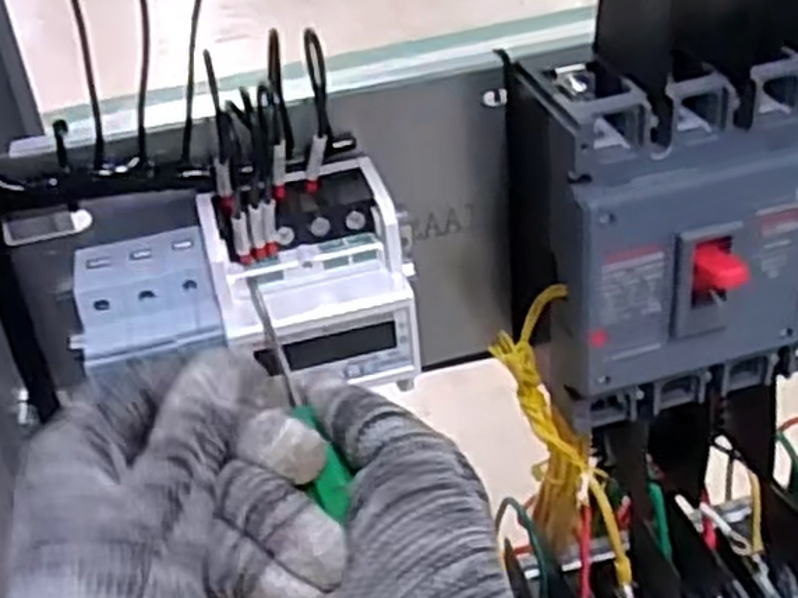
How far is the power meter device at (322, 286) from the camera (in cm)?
39.7
